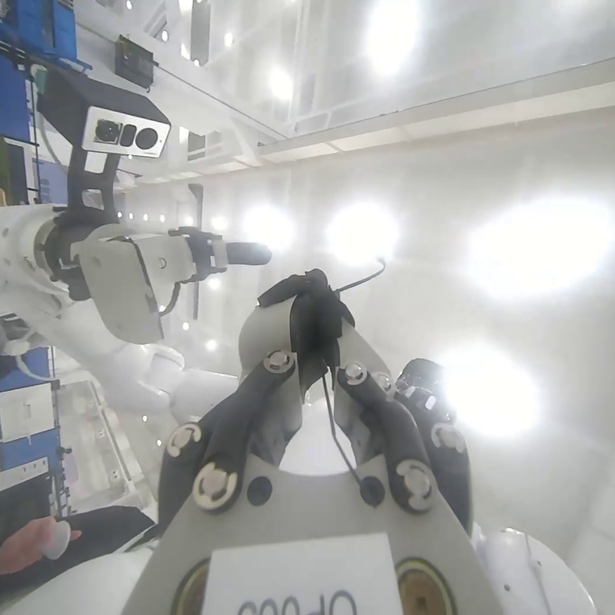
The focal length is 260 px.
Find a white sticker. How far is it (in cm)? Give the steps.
Location: (345, 575)
Endpoints: (209, 574), (395, 574)
Span in pixels = 395 - 209 = 186 px
Actual span ≈ 3.4 cm
Depth = focal length × actual span / span in pixels = 260 × 3.4 / 186 = 4.8 cm
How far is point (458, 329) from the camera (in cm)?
494.2
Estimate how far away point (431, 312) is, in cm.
506.1
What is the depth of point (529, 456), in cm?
489.3
